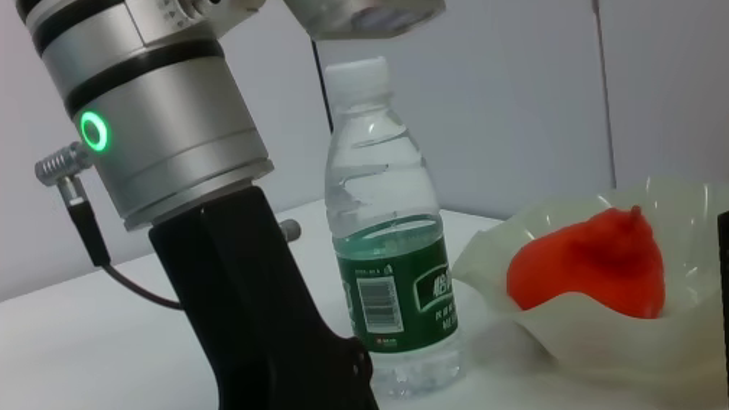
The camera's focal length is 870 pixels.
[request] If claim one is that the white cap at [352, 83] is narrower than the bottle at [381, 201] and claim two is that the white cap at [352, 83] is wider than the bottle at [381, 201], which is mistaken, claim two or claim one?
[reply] claim two
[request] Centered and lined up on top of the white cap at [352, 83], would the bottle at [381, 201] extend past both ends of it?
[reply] yes
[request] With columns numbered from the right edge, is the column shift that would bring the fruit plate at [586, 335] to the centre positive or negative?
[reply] positive
